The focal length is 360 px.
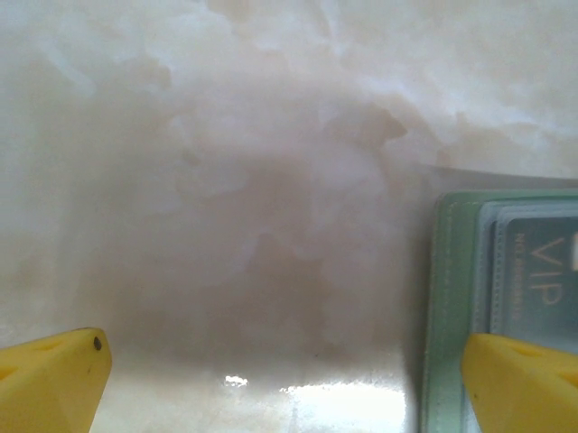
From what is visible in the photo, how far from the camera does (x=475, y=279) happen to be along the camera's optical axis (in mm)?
102

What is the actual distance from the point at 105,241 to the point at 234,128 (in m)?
0.05

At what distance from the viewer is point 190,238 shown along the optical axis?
0.10 meters

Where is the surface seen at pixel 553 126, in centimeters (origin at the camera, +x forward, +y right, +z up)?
(10.9, 8.4, 2.9)

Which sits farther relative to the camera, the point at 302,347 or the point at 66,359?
the point at 302,347

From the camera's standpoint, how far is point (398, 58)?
10.3 cm

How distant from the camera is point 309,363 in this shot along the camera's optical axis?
0.11 meters

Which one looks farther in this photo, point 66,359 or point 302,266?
point 302,266

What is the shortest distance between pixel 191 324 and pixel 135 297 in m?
0.02

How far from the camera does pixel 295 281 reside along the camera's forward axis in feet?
0.35

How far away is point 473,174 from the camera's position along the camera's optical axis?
0.11 m

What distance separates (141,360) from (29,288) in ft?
0.12

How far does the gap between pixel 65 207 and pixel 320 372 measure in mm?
88

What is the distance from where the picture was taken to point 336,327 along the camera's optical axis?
0.353 ft

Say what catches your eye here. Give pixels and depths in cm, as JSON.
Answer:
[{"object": "holder", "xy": [452, 299], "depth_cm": 10.4}]

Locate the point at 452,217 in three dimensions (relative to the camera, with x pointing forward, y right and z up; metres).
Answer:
(0.102, 0.049, 0.000)

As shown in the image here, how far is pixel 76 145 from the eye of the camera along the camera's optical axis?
0.10 metres
